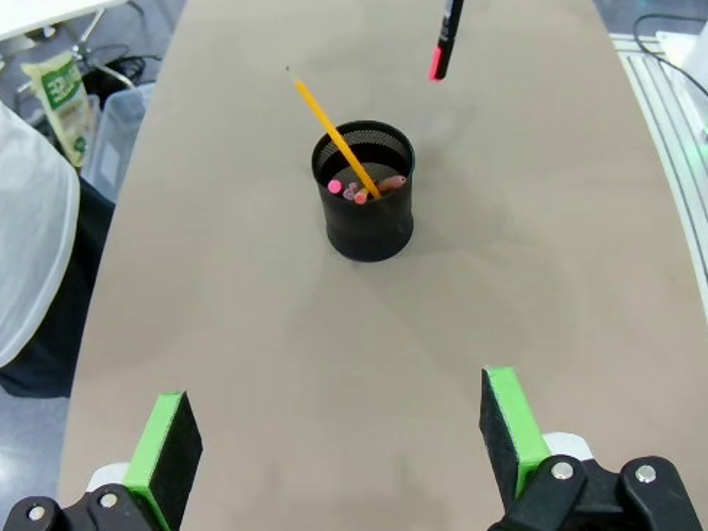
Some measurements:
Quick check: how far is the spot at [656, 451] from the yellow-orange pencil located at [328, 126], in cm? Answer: 38.6 cm
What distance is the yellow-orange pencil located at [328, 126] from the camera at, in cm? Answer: 40.2 cm
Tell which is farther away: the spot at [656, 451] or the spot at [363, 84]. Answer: The spot at [363, 84]
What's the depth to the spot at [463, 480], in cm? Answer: 38.8 cm
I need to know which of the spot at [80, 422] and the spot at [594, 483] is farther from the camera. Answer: The spot at [80, 422]
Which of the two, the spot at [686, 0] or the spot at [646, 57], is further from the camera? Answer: The spot at [686, 0]
